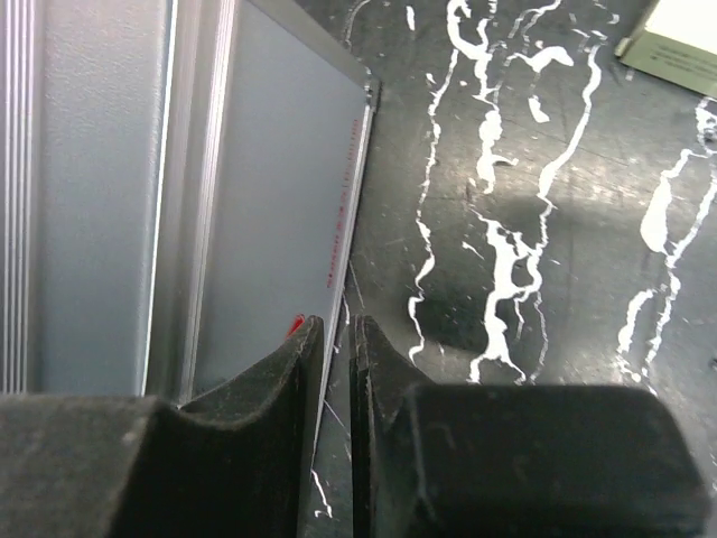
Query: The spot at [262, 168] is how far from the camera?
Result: Around 13.8 centimetres.
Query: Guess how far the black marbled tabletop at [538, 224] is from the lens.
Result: Around 18.6 centimetres.
